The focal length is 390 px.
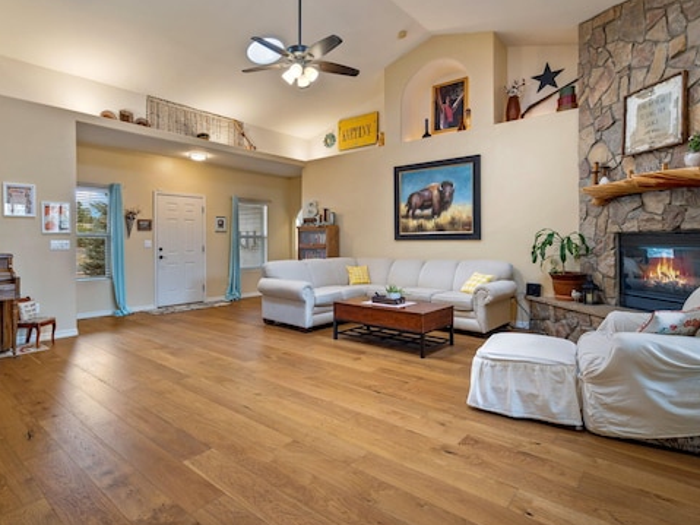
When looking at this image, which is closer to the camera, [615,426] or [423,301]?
[615,426]

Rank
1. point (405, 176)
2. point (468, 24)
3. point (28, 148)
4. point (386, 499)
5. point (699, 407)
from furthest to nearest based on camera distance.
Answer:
point (405, 176)
point (468, 24)
point (28, 148)
point (699, 407)
point (386, 499)

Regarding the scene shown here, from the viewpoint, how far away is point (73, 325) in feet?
14.9

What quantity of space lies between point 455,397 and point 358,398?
0.70 meters

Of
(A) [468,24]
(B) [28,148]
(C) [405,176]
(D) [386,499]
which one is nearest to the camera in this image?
(D) [386,499]

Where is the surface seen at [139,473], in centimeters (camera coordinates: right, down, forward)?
(-104, 103, 187)

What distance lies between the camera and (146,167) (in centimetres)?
618

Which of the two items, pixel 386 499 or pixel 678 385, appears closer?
pixel 386 499

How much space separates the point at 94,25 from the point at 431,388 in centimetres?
529

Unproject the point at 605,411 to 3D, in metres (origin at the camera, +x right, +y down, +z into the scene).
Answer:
(1.45, 0.85, 2.35)

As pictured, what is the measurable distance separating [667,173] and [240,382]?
4.00 m

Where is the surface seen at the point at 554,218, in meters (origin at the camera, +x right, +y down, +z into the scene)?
(2.53, -0.56, 4.96)

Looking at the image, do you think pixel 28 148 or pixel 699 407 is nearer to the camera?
pixel 699 407

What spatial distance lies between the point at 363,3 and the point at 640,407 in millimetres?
4984

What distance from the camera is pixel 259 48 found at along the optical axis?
16.9 feet

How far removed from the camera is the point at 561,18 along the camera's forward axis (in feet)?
15.2

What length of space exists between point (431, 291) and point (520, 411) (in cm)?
275

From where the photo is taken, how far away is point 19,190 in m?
4.05

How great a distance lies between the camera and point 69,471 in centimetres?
186

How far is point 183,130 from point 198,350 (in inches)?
150

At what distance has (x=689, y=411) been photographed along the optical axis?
2174 millimetres

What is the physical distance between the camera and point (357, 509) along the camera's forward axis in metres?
1.68

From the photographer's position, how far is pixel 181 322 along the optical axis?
5.37 m
